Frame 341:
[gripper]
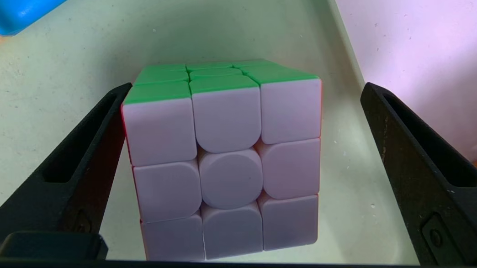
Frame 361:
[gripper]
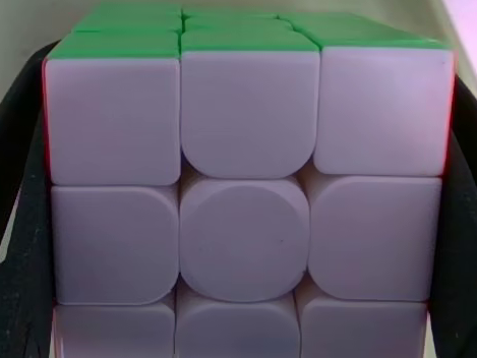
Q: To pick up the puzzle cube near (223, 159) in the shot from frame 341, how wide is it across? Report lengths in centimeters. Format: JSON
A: {"answer_cm": 1.9}
